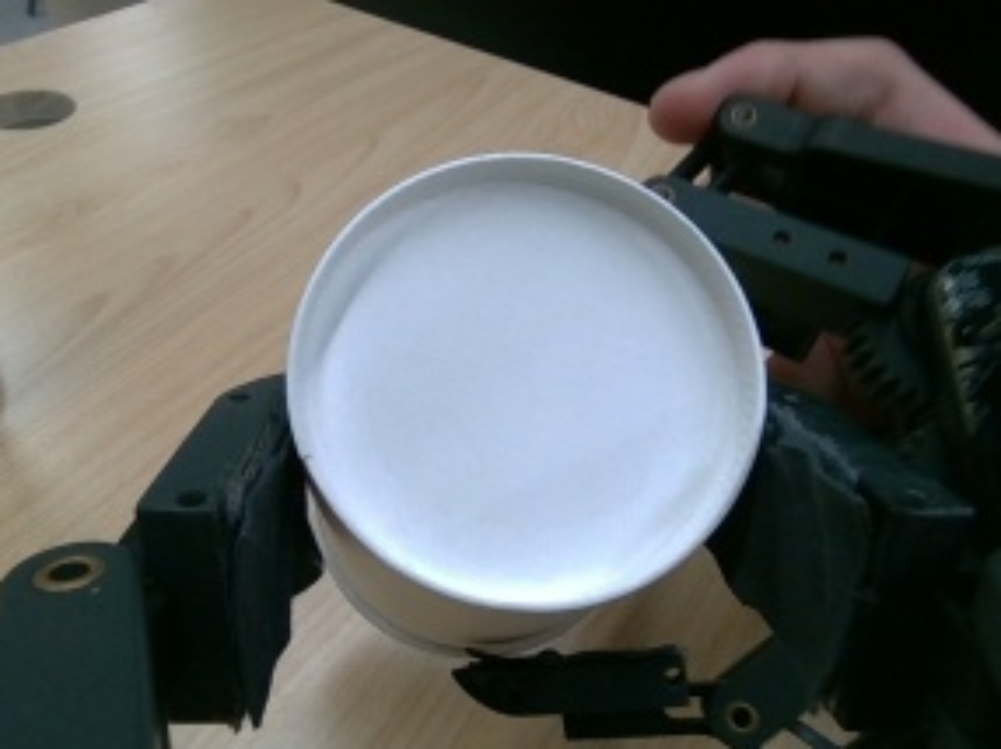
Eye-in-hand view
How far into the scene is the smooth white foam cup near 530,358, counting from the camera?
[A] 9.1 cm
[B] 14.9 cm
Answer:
[A]
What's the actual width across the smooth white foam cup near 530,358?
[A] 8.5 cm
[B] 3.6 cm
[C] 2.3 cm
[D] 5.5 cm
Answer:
[D]
